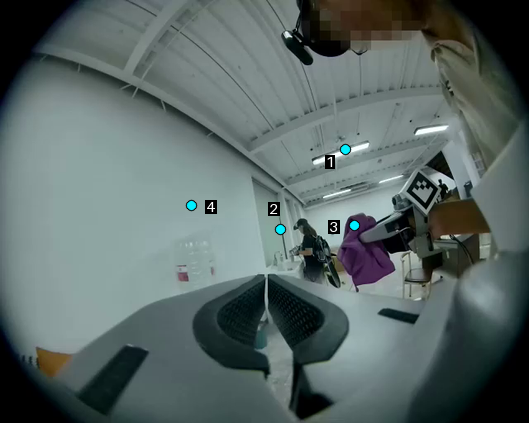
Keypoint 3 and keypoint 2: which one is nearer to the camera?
keypoint 3

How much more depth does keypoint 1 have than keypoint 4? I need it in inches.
32.7 inches

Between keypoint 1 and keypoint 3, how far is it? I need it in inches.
93.8 inches

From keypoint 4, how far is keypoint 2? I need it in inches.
97.9 inches

